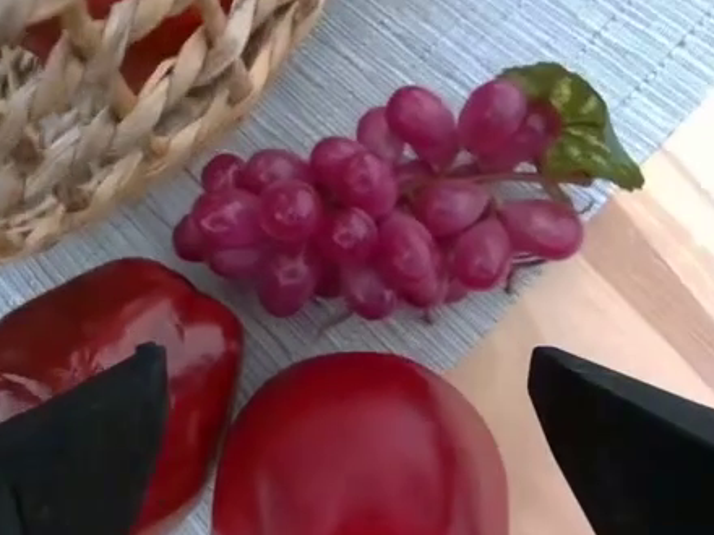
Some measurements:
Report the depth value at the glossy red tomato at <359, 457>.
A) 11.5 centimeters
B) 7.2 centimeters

A

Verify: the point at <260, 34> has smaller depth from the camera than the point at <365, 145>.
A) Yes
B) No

A

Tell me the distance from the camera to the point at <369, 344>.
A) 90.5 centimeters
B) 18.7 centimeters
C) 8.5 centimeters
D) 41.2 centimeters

B

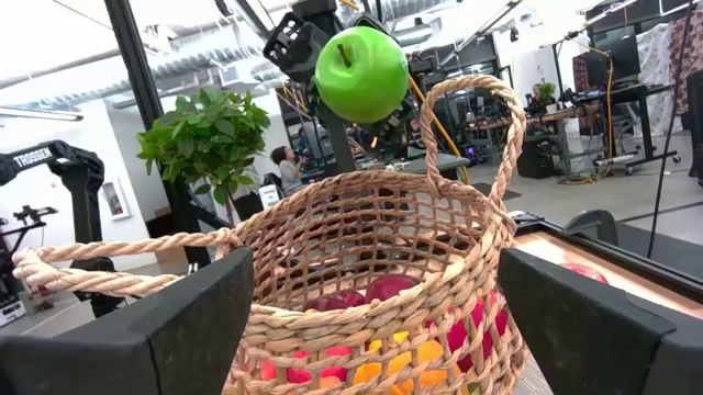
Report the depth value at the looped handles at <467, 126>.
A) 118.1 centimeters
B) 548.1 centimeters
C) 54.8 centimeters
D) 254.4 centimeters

B

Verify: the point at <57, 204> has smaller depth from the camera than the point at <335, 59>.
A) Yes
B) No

B

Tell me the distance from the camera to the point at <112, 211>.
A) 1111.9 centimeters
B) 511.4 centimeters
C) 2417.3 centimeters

B

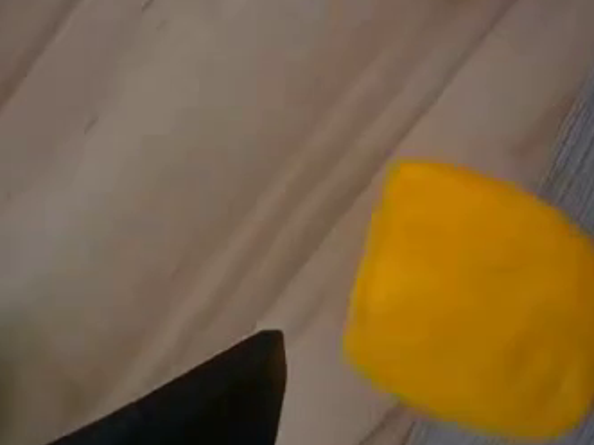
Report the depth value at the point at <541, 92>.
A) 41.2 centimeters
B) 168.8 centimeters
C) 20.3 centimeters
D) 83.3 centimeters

C

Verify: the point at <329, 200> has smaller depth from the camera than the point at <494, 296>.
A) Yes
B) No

B

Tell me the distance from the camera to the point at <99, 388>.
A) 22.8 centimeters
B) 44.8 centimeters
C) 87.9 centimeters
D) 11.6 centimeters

A

